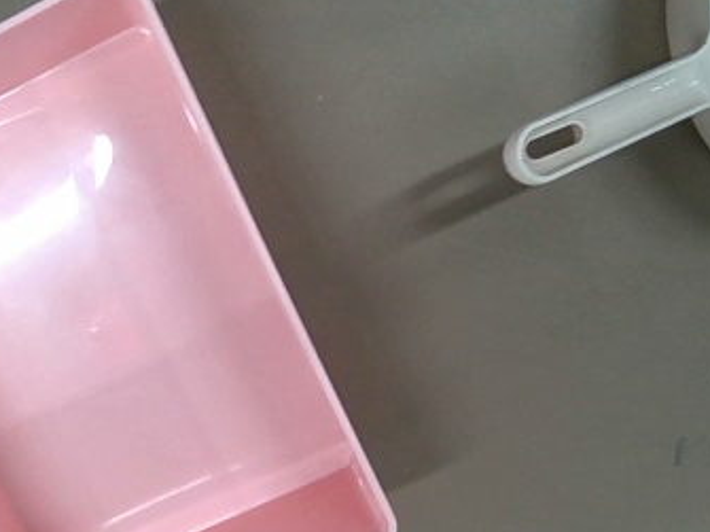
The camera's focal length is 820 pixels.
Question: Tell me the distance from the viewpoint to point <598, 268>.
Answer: 21.0 inches

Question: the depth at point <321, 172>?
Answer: 19.8 inches

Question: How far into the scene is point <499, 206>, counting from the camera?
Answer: 20.5 inches

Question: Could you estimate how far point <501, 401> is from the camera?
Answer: 21.2 inches

